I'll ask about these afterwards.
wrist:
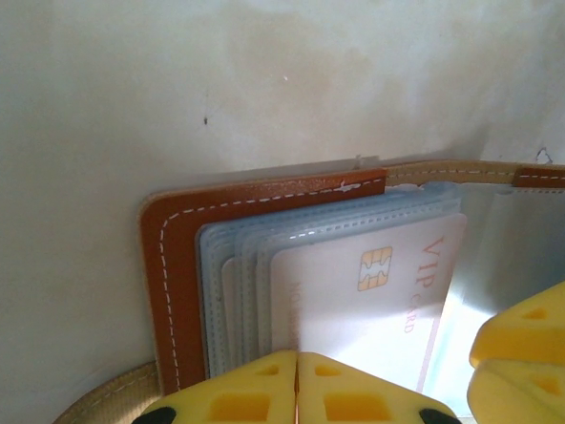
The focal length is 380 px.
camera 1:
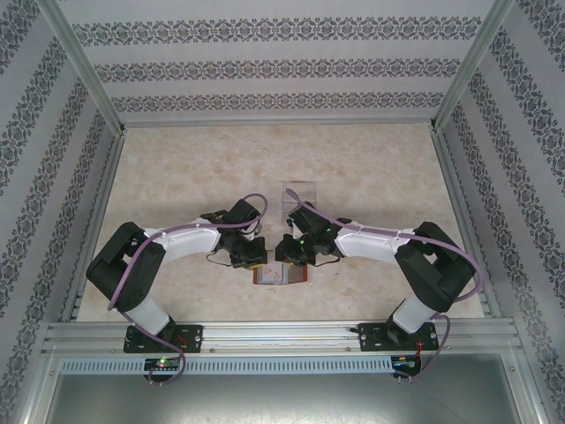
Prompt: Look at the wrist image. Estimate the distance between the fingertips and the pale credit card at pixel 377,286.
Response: 29 mm

